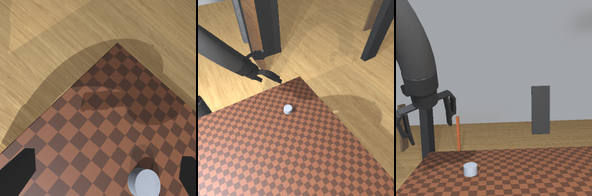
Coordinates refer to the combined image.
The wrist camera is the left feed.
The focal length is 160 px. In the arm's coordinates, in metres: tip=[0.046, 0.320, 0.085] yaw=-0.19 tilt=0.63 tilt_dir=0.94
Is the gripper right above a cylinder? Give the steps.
Cylinder: pixel (143, 182)
Spot straight below the gripper: (80, 156)
Offset right in the picture ≈ 0.097 m
Offset up in the picture ≈ -0.033 m
Picture right, in the arm's axes = (cos(yaw), sin(yaw)) = (cos(-0.19), sin(-0.19)) = (0.982, -0.189)
Picture up, in the arm's axes = (-sin(yaw), cos(yaw)) = (0.189, 0.982)
Move = offset right · picture right + offset up · picture up = 0.097 · (0.982, -0.189) + (-0.033) · (0.189, 0.982) = (0.089, -0.051) m
Goal = tip + move = (0.046, 0.320) + (0.089, -0.051) = (0.135, 0.269) m
Distance to move = √(0.089² + (-0.051)²) = 0.103 m
Lined up (within 0.02 m)? 0.103 ≥ 0.02, so no
